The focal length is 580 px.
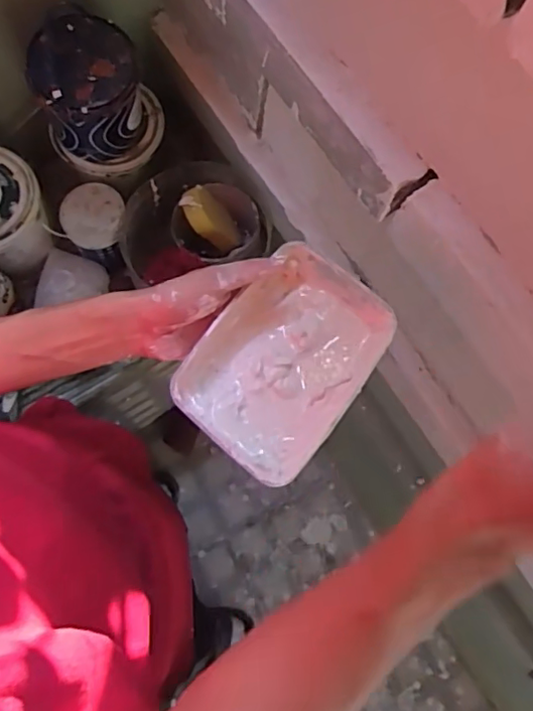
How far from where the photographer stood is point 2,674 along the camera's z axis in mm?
259

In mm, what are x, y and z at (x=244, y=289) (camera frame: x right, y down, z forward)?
(-18, -54, 453)

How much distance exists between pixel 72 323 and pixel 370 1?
40.0 cm

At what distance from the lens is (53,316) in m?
0.428

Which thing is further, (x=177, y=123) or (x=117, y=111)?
(x=177, y=123)

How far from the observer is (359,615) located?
320mm

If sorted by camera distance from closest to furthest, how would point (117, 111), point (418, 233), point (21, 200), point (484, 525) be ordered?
1. point (484, 525)
2. point (418, 233)
3. point (117, 111)
4. point (21, 200)

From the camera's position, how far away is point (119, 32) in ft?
2.448

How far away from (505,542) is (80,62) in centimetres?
74.2

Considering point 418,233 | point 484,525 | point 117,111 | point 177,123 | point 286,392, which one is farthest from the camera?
point 177,123

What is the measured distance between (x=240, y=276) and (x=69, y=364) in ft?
0.487

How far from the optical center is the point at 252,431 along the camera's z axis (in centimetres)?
45.7

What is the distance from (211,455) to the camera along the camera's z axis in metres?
1.520

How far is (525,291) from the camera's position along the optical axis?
1.727 feet

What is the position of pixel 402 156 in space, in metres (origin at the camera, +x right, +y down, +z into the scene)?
(0.136, -0.199, 0.560)

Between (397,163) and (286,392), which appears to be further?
(397,163)

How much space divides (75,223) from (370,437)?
2.967 feet

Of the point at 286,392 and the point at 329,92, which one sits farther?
the point at 329,92

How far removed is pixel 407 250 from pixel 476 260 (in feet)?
0.244

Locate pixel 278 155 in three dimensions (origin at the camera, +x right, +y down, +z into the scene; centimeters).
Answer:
(1.9, -30.9, 85.6)

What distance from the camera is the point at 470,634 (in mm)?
1381

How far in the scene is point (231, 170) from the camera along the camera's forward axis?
0.867 metres

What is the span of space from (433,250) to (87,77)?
523mm
